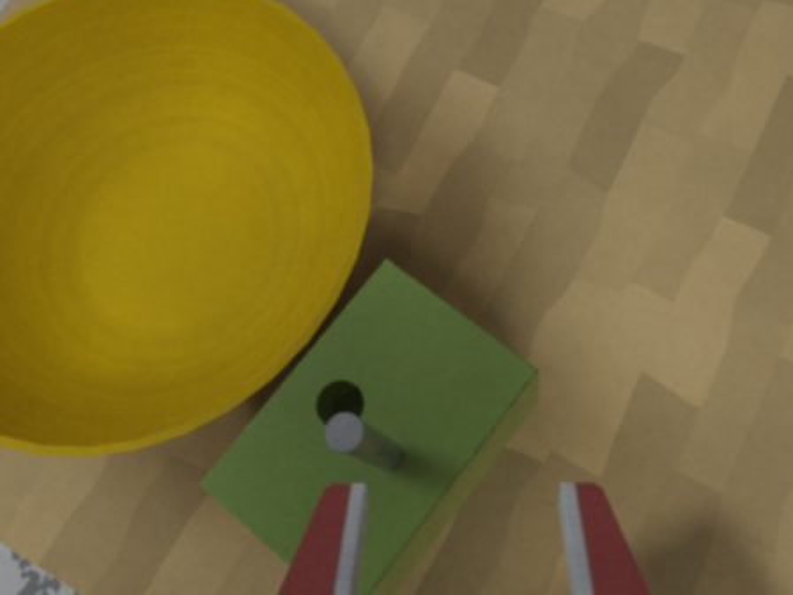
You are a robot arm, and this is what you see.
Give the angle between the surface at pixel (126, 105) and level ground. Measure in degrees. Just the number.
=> 39
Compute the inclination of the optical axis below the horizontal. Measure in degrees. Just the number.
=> 71
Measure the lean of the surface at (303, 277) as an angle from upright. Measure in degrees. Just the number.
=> 49
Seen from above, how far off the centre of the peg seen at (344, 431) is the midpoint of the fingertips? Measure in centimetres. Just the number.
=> 3.5
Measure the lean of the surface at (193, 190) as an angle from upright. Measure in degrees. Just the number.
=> 90
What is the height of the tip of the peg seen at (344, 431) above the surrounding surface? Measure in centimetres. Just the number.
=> 6.0
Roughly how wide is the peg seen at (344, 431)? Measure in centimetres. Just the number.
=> 0.9
